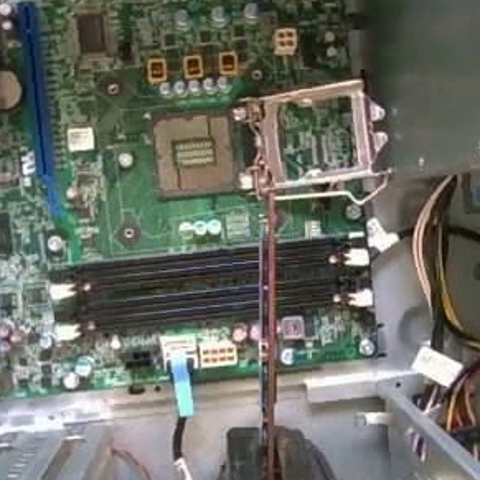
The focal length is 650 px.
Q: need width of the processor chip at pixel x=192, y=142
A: 3.9 cm wide.
